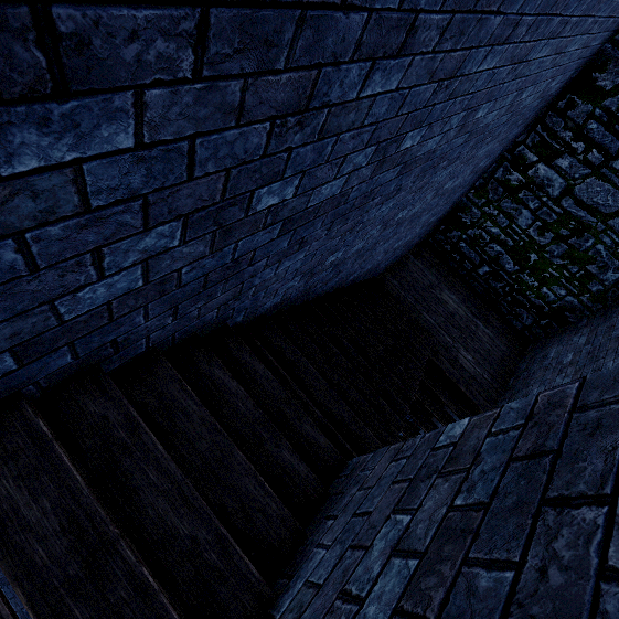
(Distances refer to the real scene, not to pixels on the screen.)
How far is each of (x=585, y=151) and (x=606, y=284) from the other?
2877mm

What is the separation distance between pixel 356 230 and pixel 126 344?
8.35 feet

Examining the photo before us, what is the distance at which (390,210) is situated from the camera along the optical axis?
413 cm

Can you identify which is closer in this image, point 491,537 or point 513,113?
point 491,537

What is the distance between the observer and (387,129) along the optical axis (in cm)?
228

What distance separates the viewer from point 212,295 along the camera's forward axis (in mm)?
2330

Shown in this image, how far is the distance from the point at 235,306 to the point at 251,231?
3.16 feet

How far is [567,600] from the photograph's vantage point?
2.26 ft

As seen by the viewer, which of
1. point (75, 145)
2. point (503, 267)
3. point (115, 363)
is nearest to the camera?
point (75, 145)

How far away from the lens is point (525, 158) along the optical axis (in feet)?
24.9

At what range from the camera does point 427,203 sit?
18.6 ft

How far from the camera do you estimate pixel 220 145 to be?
1.30 meters

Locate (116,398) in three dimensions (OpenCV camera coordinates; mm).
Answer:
(-1029, 476, 1881)

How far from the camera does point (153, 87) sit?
95 cm

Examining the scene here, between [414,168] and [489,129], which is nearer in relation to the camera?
[414,168]

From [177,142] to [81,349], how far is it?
1136mm

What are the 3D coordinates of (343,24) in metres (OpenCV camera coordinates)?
(0.12, -1.03, 1.27)

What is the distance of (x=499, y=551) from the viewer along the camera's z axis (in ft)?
3.00

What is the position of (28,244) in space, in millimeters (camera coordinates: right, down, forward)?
(-837, -194, 1047)

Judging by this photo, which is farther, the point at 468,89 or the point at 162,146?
the point at 468,89

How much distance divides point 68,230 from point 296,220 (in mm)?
1457

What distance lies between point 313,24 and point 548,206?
334 inches

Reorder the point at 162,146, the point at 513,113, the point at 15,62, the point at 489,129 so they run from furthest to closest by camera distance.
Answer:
the point at 513,113 > the point at 489,129 > the point at 162,146 > the point at 15,62
